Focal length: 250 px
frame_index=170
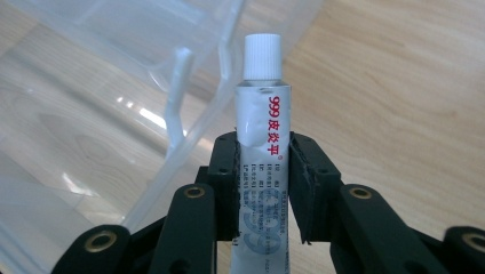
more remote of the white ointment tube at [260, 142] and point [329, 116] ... Point [329, 116]
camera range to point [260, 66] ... 90 millimetres
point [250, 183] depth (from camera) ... 93 millimetres
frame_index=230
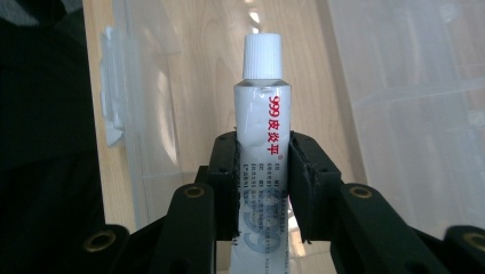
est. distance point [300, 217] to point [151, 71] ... 210 millimetres
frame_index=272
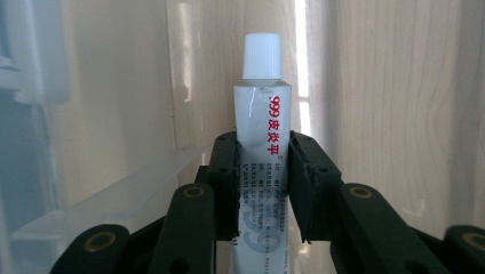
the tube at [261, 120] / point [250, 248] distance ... 49 millimetres
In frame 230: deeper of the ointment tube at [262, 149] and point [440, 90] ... Point [440, 90]
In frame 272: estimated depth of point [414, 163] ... 148 millimetres
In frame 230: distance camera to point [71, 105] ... 233 millimetres
